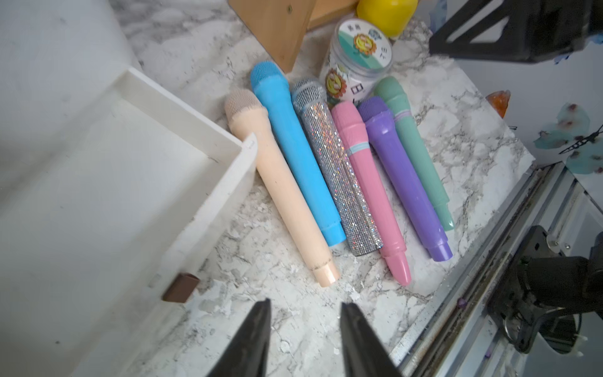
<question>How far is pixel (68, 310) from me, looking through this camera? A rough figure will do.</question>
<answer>About 0.18 metres.</answer>
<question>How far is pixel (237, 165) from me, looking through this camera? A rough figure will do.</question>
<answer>About 0.19 metres.</answer>
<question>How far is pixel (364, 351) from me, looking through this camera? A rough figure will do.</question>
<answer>About 0.07 metres.</answer>
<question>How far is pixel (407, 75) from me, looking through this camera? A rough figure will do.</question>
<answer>About 0.42 metres.</answer>
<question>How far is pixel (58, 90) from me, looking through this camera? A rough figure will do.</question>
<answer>About 0.15 metres.</answer>
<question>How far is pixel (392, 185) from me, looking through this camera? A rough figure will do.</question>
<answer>About 0.32 metres.</answer>
